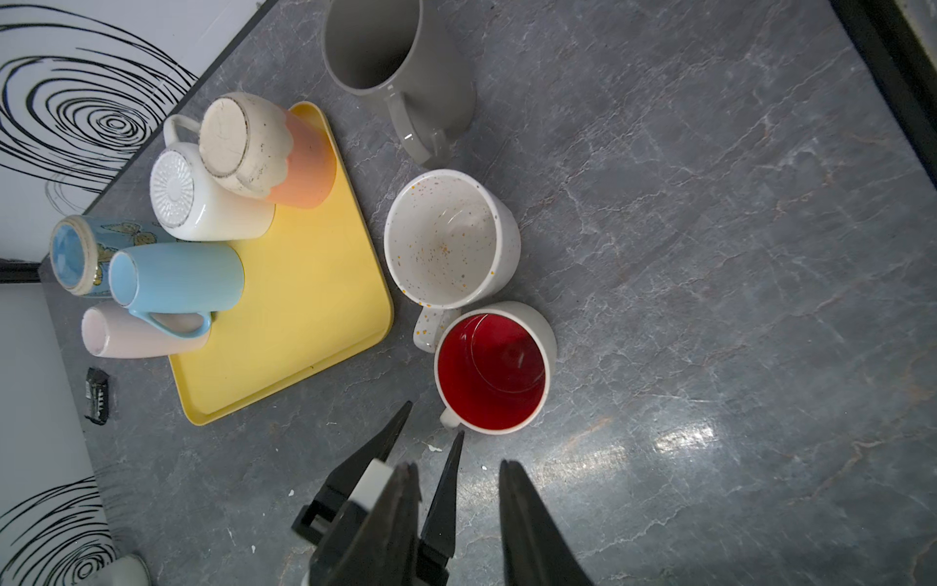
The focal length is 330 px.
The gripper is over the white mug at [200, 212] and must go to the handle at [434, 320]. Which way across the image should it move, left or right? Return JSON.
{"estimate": "right"}

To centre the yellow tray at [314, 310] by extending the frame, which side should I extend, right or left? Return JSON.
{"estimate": "left"}

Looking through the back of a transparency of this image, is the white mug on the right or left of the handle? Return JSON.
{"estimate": "right"}

